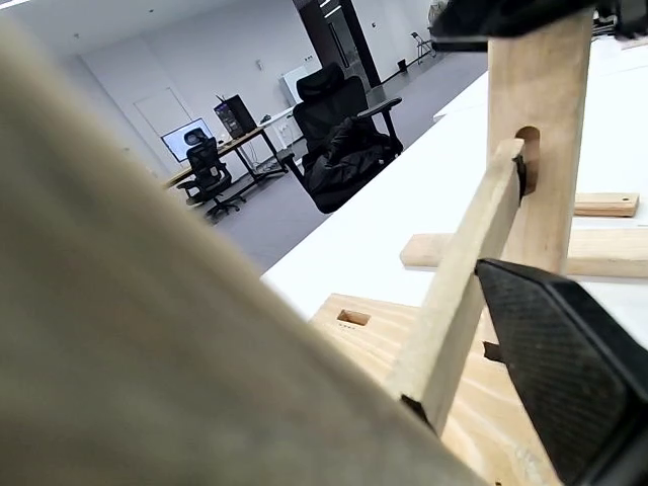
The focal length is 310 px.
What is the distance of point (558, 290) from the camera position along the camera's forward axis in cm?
6.1

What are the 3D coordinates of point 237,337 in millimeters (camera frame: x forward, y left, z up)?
(73, 24, -19)

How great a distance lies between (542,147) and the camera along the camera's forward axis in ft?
0.384

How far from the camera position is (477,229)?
96mm

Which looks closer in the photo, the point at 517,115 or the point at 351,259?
the point at 517,115

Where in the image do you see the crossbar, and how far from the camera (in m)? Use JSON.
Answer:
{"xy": [464, 275], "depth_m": 0.087}

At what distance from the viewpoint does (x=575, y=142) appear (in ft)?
0.370

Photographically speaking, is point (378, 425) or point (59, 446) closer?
point (59, 446)

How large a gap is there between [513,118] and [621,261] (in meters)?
0.186

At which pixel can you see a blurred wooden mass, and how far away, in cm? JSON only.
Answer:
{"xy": [152, 305], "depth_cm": 5.5}

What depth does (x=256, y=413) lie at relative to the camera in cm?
7.5

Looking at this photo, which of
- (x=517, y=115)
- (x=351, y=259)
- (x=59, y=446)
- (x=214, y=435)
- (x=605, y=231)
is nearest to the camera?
(x=59, y=446)

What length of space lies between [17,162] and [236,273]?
0.039 meters

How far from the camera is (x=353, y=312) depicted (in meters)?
0.306

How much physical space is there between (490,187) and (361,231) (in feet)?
1.184

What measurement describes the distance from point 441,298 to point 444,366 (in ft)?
0.057

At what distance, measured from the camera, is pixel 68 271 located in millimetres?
46

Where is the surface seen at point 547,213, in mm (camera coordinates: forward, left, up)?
(125, -85, 19)

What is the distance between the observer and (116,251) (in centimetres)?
5.0
